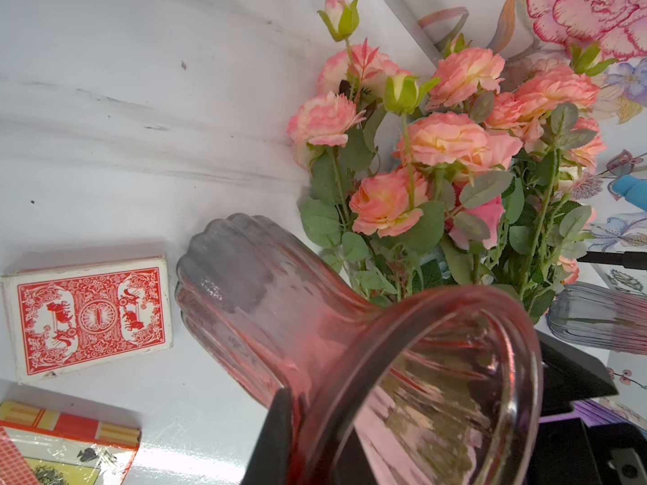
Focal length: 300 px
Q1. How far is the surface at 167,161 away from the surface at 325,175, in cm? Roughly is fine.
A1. Best guess: 13 centimetres.

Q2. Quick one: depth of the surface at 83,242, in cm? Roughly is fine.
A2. Looks like 21 centimetres.

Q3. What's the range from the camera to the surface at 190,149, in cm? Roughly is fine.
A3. That's 24 centimetres.

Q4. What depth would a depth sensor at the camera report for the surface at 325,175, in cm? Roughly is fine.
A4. Around 27 centimetres.

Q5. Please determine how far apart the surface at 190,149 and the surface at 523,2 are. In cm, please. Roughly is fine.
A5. Around 37 centimetres.

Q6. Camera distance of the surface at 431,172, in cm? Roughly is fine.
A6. Around 24 centimetres.

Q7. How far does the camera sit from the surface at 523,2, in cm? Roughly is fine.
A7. 33 centimetres from the camera.

